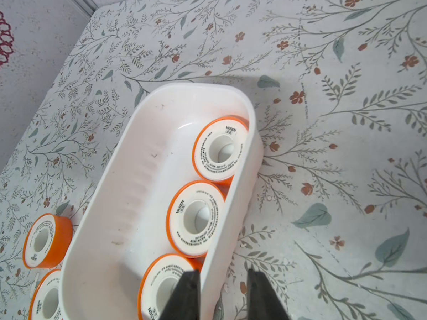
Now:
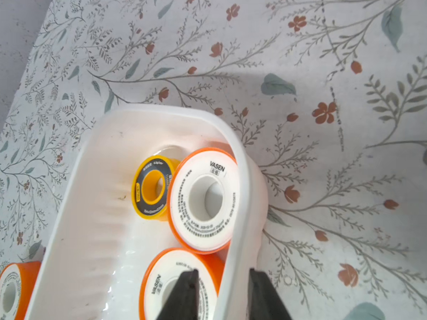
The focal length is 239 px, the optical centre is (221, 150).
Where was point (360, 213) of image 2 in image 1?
[315, 153]
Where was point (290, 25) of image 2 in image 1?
[278, 46]
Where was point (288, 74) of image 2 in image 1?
[275, 75]
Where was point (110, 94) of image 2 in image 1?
[140, 90]
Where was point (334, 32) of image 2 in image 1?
[305, 51]
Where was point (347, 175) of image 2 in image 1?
[309, 132]
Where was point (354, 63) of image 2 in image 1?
[316, 68]
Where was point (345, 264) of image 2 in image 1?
[305, 183]
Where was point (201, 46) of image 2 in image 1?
[215, 57]
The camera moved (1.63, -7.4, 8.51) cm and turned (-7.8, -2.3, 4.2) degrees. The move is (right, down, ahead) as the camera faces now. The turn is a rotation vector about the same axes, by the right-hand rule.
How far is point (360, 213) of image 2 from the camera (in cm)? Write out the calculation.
Same point in image 1: (315, 153)
Lens distortion: small
Corrected for the turn = (315, 153) rotated by (7.8, 2.3, -4.2) degrees = (326, 113)
Shift in y = 113 - 213 = -100 px
Pixels from centre = 113 - 150 = -37 px
Depth = (focal length * move down - pixels from centre * move ahead) / shift = (239 * (-7.4) - (-37) * 8.51) / (-100) = (-1768.6 - (-314.87)) / (-100) = -1453.73 / (-100) = 14.5 cm
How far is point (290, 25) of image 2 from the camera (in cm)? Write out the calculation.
Same point in image 1: (278, 46)
Lens distortion: small, but non-square pixels can throw off triangulation
Estimated depth: about 20.9 cm
